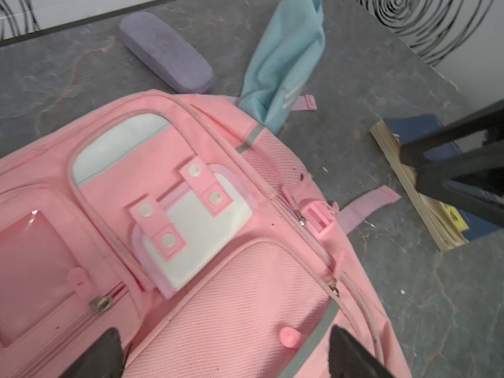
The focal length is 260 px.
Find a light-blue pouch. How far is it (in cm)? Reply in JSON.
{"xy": [291, 47], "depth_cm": 38.1}
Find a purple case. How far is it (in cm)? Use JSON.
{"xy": [154, 41], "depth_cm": 36.6}
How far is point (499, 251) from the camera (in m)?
0.354
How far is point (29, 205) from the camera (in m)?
0.227
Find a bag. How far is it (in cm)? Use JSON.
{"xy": [154, 224], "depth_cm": 24.1}
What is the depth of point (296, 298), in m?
0.234
